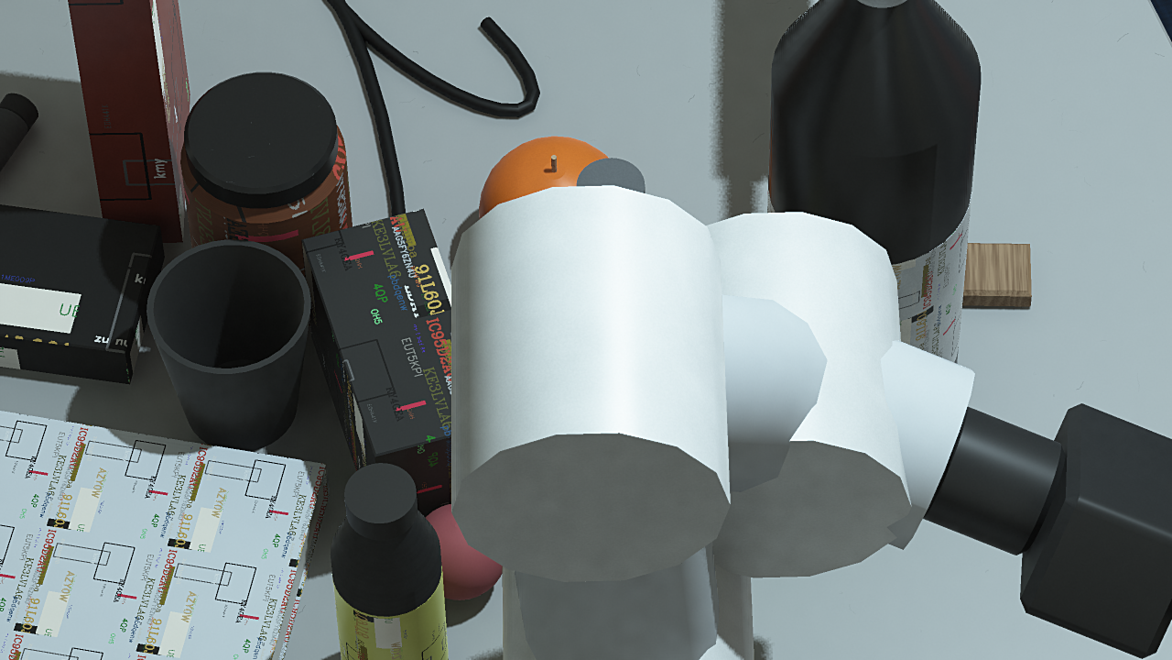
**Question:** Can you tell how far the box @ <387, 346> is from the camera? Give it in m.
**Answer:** 2.17

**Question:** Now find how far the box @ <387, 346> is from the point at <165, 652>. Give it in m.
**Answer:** 0.17

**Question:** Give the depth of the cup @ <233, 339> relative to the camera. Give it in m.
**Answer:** 2.25

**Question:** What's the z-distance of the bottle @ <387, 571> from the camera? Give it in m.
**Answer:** 2.06

